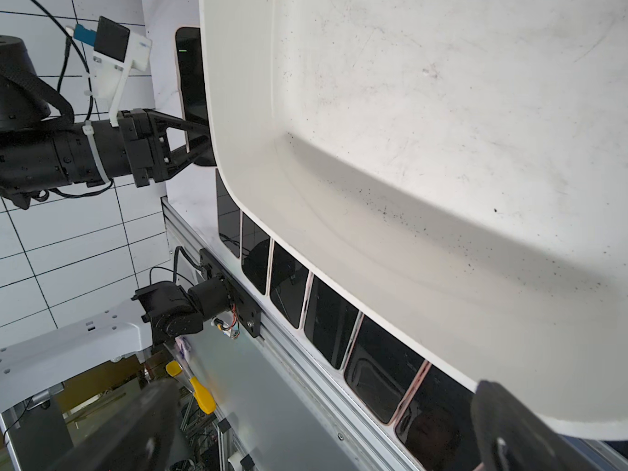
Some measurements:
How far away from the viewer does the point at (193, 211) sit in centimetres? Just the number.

62.4

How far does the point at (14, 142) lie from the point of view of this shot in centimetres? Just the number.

29.3

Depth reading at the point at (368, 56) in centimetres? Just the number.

24.2

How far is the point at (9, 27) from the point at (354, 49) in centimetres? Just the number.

55.7

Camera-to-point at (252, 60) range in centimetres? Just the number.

30.0

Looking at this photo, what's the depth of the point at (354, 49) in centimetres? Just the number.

25.1

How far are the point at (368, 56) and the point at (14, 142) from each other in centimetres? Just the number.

32.8

